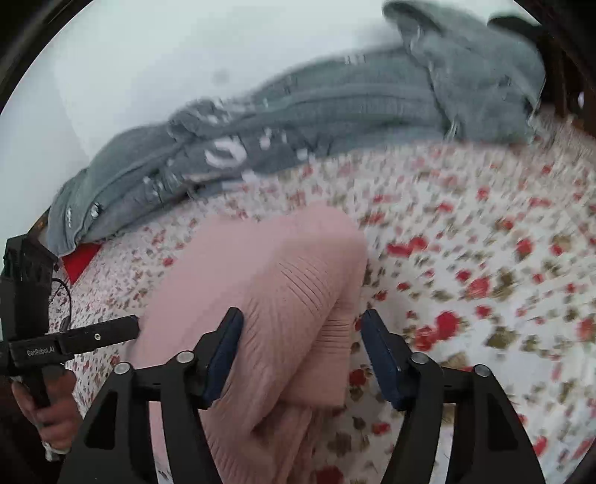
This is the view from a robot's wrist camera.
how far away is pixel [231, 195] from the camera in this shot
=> 46.4 centimetres
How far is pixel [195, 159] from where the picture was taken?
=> 44.2 centimetres
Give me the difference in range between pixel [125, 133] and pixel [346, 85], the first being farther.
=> 23.0 centimetres
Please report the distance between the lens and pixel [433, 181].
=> 26.4 centimetres
